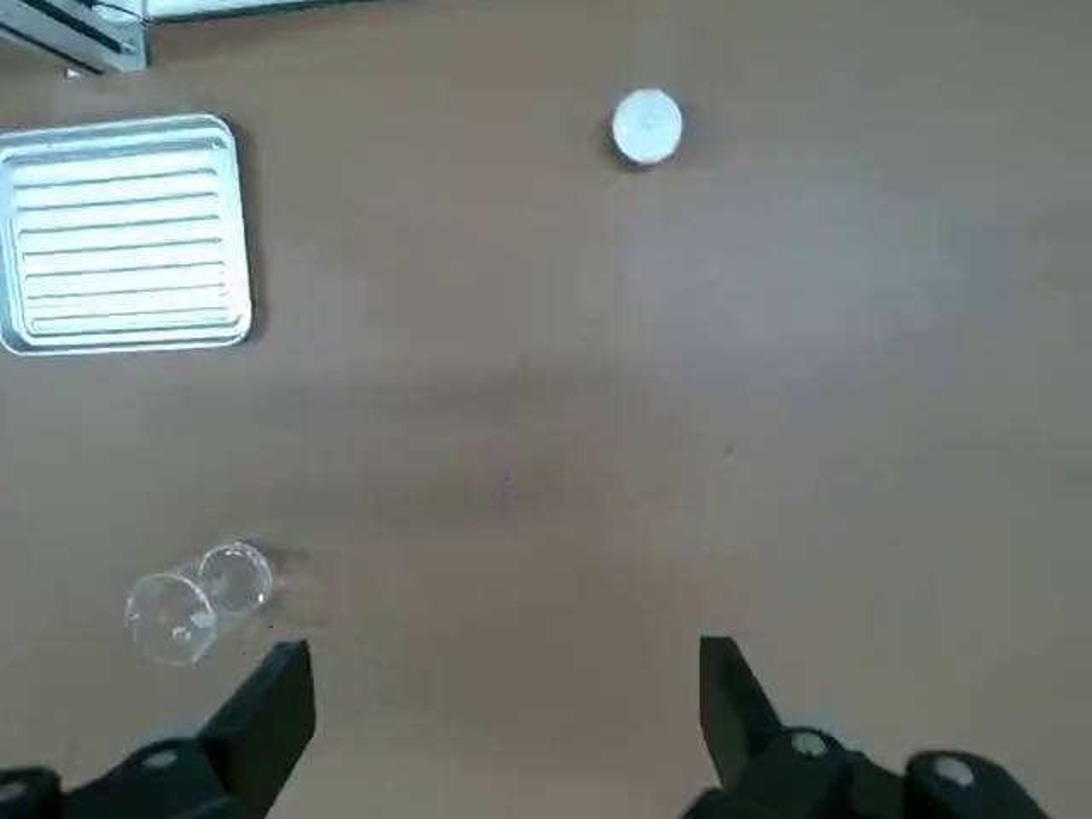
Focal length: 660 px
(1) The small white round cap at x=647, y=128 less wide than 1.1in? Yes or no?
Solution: No
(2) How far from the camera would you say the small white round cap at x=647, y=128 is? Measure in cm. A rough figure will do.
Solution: 49cm
